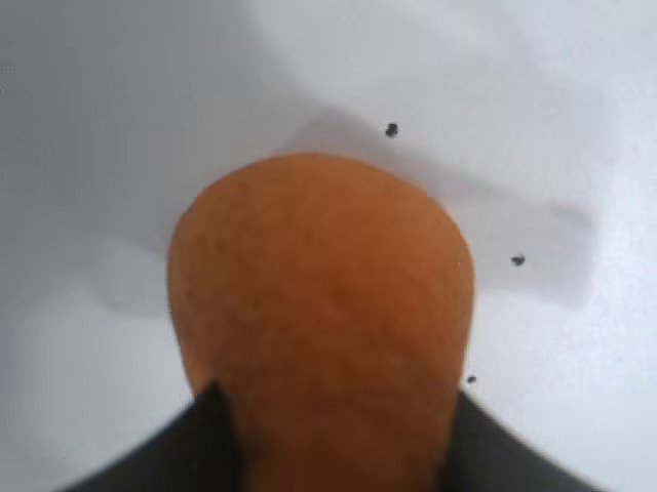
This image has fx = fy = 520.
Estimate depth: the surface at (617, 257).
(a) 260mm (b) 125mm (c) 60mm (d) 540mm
b
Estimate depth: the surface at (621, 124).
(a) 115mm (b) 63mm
a
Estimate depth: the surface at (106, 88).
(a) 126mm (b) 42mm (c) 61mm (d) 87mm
a
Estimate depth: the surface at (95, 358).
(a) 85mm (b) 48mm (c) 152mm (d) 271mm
c
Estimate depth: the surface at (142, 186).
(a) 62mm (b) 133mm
b
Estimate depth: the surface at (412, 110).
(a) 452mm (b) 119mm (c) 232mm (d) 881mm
b
